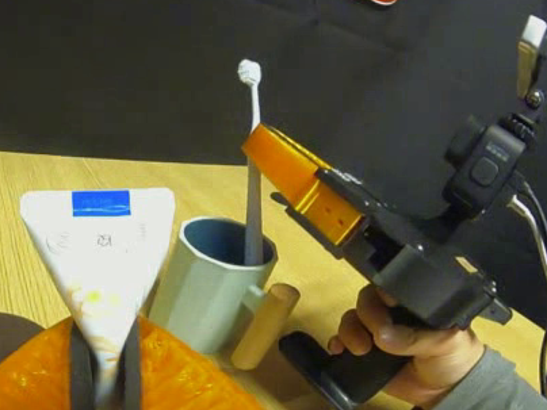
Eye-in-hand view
How long would a straight line from the toothpaste @ (100, 259) to the cup @ (205, 287) be? [centimetres] 19.0
Can you tell how far the toothpaste @ (100, 259) is from the camera? [centimetres] 12.0
Camera-to-spot at (238, 314) range? [centimetres] 32.5
From this vantage point, how far off is the spot at (155, 100)? [centimetres] 59.6
Pick the farther one: the spot at (110, 359) or the cup @ (205, 287). cup @ (205, 287)
Which is closer: the spot at (150, 252), the spot at (397, 16)? spot at (150, 252)
Would the spot at (111, 236) be more than 18 cm from the camera in this shot? Yes or no? no
